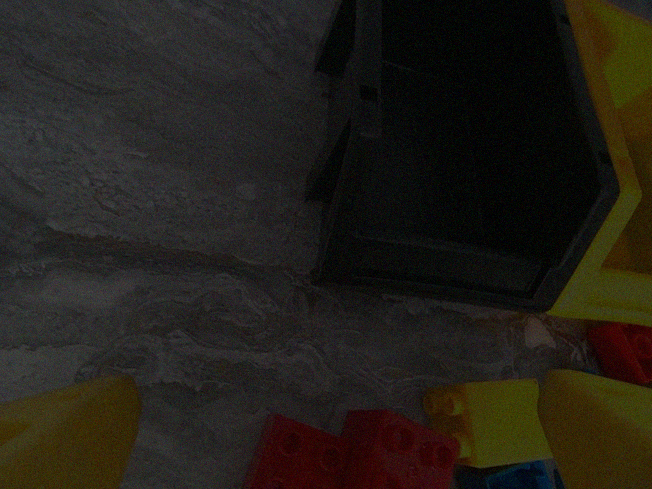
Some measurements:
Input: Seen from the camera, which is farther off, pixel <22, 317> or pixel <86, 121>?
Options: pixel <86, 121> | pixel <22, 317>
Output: pixel <86, 121>
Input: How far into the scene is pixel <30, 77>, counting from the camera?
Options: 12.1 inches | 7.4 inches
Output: 7.4 inches
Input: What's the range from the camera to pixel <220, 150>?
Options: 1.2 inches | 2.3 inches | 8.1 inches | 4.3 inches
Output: 8.1 inches
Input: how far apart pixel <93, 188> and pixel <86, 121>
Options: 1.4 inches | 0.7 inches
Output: 1.4 inches
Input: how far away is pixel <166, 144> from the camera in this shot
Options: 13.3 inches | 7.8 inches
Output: 7.8 inches
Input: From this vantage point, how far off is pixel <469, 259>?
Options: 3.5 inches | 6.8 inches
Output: 6.8 inches
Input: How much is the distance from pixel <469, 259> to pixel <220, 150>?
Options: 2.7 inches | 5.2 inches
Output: 5.2 inches
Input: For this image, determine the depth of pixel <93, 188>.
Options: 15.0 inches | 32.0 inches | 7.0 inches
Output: 7.0 inches
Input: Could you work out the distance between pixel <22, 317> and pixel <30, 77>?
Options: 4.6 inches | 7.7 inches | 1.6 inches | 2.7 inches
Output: 4.6 inches
